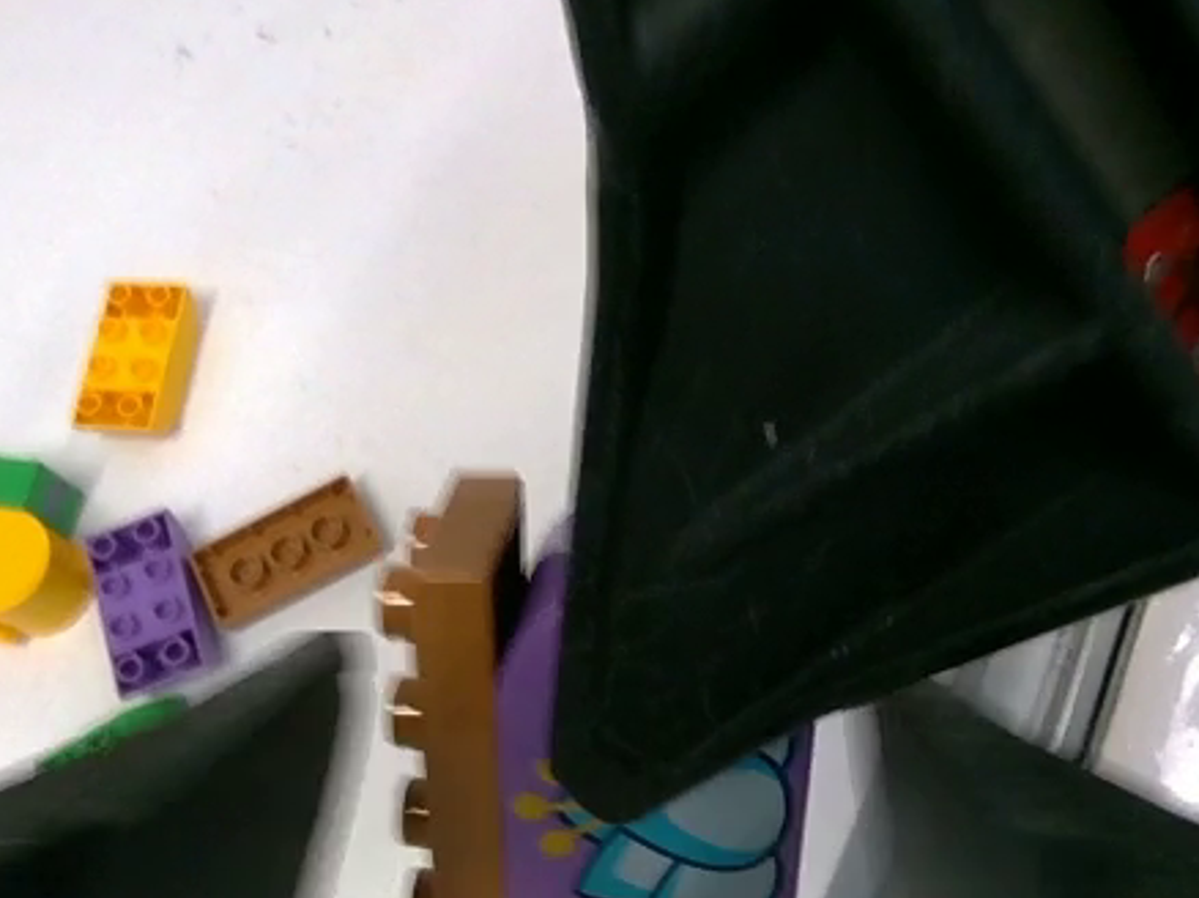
- To get to the purple brick near (162, 642), what vertical direction in the photo does the green brick near (9, 483) need to move in?
- down
- Is the purple brick near (162, 642) narrow enough to fit in a gripper that opens to 5.1 cm?
- yes
- Right or left? Which way must the green brick near (9, 483) be moved for it to appear horizontally centred in the photo?
- right
